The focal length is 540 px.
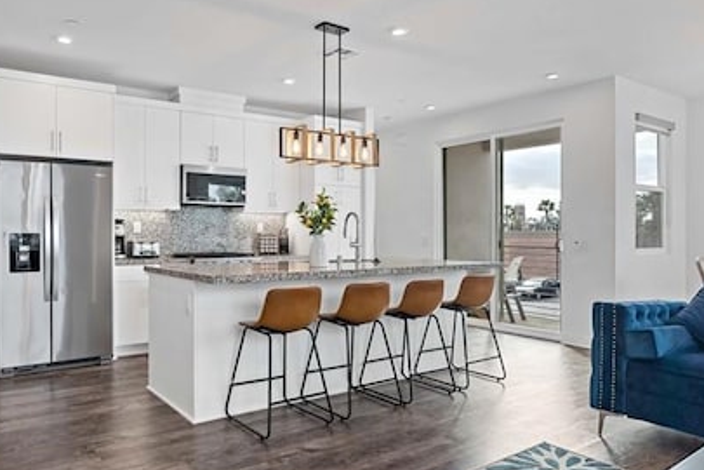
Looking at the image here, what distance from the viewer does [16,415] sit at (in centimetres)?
340

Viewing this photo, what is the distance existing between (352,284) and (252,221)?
3.10 meters

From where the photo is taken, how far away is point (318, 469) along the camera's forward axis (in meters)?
2.80

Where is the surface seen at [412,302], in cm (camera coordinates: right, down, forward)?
(43, 50, 412)

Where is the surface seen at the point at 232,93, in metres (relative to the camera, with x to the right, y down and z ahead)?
(-1.38, -1.61, 6.10)

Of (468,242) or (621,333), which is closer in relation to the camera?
(621,333)

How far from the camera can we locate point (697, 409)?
3184 mm

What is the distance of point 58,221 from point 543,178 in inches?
212

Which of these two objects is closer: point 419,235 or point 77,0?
point 77,0

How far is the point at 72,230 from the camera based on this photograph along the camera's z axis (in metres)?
4.70

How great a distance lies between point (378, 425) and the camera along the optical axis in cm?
352

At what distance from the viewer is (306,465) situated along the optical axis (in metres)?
2.84

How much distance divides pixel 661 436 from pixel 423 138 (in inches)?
202

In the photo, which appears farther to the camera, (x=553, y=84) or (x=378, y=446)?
(x=553, y=84)

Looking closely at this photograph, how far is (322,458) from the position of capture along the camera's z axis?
2.94 metres

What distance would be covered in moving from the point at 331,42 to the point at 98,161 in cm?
245

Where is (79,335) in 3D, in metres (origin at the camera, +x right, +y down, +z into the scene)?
(-2.52, 0.92, 4.71)

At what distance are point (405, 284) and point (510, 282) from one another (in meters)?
3.04

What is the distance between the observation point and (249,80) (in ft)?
18.4

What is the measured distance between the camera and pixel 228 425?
3365 millimetres

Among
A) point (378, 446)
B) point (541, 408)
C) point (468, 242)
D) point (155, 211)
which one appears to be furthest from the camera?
point (468, 242)

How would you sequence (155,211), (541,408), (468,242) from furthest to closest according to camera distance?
(468,242)
(155,211)
(541,408)

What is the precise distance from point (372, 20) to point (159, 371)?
10.0ft
